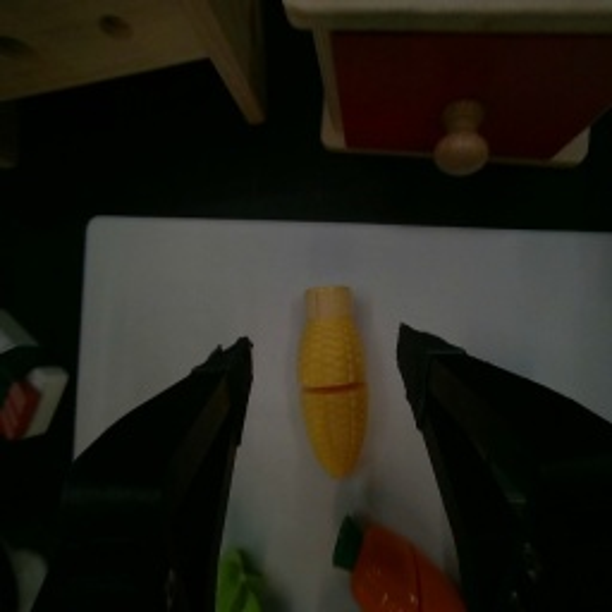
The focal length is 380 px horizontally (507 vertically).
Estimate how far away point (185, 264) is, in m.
0.255
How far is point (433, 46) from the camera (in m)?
0.144
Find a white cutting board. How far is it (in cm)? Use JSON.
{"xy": [170, 288], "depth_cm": 25.6}
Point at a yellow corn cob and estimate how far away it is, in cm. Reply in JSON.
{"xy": [333, 371], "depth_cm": 19.6}
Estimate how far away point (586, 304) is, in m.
0.211
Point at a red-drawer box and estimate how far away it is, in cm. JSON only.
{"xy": [398, 84], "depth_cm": 17.0}
